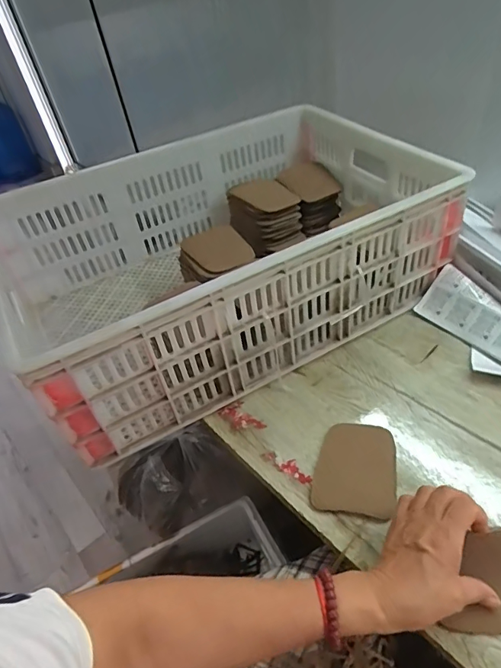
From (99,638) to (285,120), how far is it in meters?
0.88

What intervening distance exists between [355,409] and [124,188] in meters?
0.54

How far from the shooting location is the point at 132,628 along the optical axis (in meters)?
0.30

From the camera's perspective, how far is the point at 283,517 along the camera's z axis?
90.3 centimetres

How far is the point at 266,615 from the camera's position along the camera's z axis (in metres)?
0.33

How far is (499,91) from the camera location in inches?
46.37

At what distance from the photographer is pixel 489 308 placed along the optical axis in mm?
628

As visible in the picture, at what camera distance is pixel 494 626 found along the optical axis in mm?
367

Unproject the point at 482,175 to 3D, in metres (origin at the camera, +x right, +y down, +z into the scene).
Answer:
(0.667, -0.454, 1.325)

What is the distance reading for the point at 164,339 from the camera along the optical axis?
1.661 feet

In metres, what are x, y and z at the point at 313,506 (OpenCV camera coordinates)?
(0.069, 0.189, 0.483)

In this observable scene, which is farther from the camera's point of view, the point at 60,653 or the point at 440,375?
the point at 440,375

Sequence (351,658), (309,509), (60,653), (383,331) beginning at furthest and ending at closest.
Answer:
1. (383,331)
2. (309,509)
3. (351,658)
4. (60,653)

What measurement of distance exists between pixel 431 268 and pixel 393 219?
0.482ft

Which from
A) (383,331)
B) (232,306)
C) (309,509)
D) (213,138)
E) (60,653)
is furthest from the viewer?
(213,138)

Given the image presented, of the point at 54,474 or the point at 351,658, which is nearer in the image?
the point at 351,658

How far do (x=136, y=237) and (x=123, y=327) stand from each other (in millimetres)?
462

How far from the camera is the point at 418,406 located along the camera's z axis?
570mm

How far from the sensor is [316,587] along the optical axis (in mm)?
352

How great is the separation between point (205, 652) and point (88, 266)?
717 millimetres

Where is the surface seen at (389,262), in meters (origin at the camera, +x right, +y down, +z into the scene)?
(0.191, -0.097, 0.630)

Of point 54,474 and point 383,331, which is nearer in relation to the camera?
point 383,331

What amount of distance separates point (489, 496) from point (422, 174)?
1.676ft
